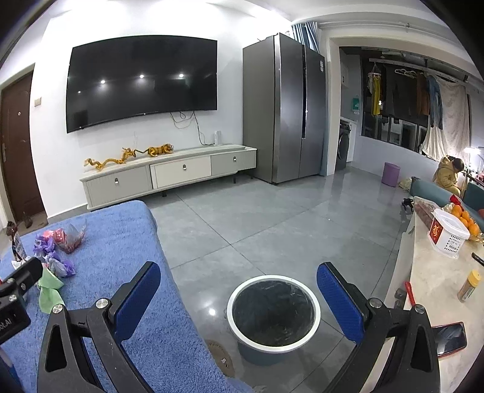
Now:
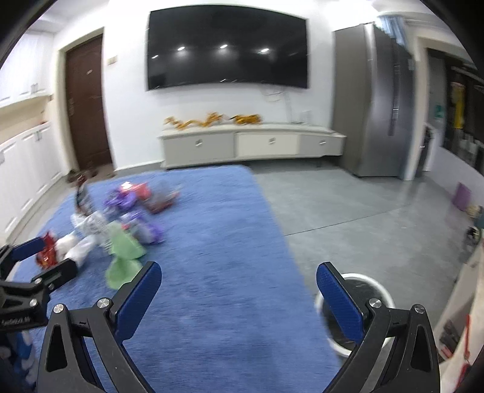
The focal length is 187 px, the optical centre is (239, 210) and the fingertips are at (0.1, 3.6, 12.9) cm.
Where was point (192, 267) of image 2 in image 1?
[93, 289]
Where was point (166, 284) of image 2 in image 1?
[77, 304]
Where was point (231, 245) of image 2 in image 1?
[119, 268]
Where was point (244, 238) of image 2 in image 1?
[128, 262]
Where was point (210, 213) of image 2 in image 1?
[108, 246]
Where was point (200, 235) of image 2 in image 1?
[99, 264]
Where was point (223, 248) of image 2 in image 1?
[114, 272]
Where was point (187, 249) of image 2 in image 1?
[90, 276]
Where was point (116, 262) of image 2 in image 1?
[45, 294]
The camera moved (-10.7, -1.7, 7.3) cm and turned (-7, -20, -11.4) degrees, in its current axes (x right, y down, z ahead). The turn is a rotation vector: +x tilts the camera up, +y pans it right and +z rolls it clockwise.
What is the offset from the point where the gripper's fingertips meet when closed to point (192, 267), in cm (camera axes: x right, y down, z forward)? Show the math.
Same point in image 1: (93, 289)
Lens distortion: too large to triangulate
Depth by eye: about 22.5 cm
Right of the camera: about -5.9 cm
Down from the camera: about 7.2 cm
Offset = (right, down, depth) - fingertips = (-5.9, 7.2, 22.5) - (0.1, 3.6, 12.9) = (-6.0, 3.6, 9.6) cm
Is that point where the fingertips would close? no
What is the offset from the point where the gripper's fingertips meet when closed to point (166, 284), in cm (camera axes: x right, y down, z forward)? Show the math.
Same point in image 1: (77, 304)
Lens distortion: too large to triangulate
Depth by eye: about 19.7 cm
Right of the camera: about -8.7 cm
Down from the camera: about 8.8 cm
Offset = (right, down, depth) - fingertips = (-8.7, 8.8, 19.7) - (0.1, 3.6, 12.9) = (-8.8, 5.2, 6.8) cm
Is that point where the fingertips would close? no
